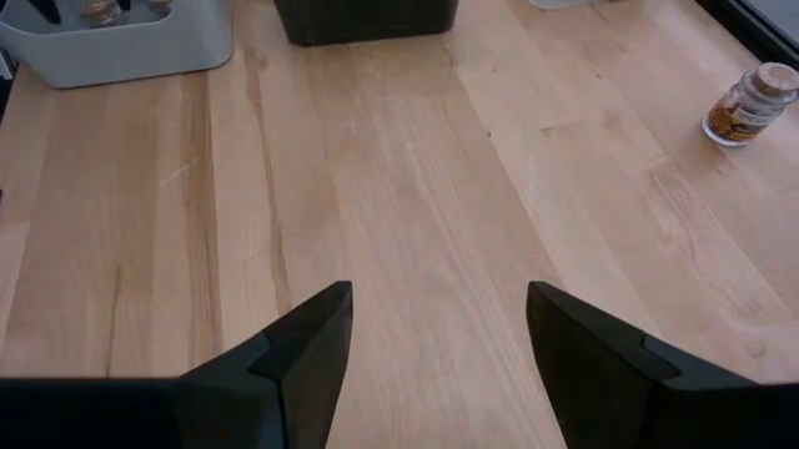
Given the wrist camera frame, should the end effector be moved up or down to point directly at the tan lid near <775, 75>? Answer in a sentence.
It has to go up to point at the tan lid near <775, 75>.
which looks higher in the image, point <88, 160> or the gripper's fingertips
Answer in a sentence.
Point <88, 160> is higher in the image.
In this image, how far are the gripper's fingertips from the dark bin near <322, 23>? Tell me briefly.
The gap is 365 millimeters.
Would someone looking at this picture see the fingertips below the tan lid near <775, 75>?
Yes.
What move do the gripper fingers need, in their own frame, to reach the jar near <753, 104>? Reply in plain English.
266 millimeters to the right, 36 millimeters up and 232 millimeters forward, relative to the hand.
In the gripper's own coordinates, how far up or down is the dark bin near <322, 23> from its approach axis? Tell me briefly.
It's 105 millimeters up.
